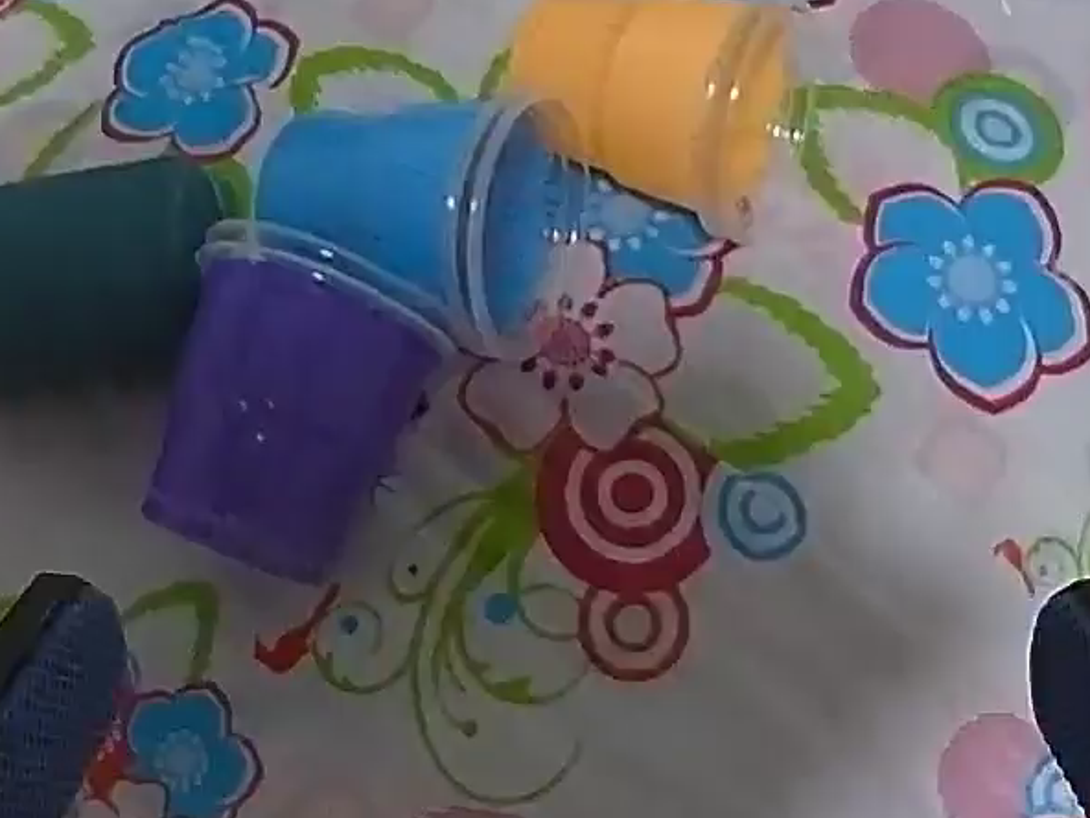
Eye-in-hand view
Which piece, right or left, would the purple cup seen at 302,369 land in if the picture were sliced top to bottom at a point between the purple cup seen at 302,369 and the orange cup seen at 680,94?
a: left
b: right
-> a
Moving a pointer leftward across the image, is the purple cup seen at 302,369 reached after the orange cup seen at 680,94?
a: yes
b: no
-> a
In top-left-origin pixel coordinates, would checking whether the y of the orange cup seen at 680,94 is below the y of the purple cup seen at 302,369 numerically return true?
a: yes
b: no
-> a
